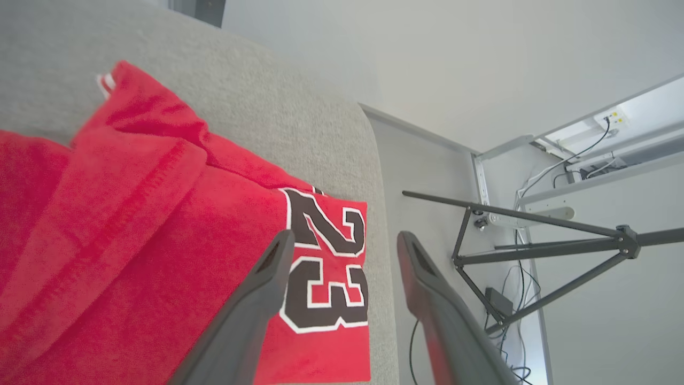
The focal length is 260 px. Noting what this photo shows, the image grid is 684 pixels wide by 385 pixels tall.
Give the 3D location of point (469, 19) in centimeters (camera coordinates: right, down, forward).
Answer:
(22.3, -33.7, 44.9)

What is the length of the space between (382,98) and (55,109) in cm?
56.2

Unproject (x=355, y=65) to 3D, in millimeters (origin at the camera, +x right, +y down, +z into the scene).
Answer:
(26, -289, 515)

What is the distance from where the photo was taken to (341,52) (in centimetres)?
48.5

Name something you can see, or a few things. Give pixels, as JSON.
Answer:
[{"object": "garment", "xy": [160, 214]}]

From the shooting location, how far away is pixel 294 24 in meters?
0.43

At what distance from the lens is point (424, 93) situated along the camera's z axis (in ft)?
1.99

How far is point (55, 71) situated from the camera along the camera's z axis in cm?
15.8

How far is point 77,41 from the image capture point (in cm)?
16.8

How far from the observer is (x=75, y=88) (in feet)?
0.53

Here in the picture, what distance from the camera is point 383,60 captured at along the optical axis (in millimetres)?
507

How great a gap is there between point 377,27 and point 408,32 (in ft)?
0.19

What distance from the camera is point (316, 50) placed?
482mm
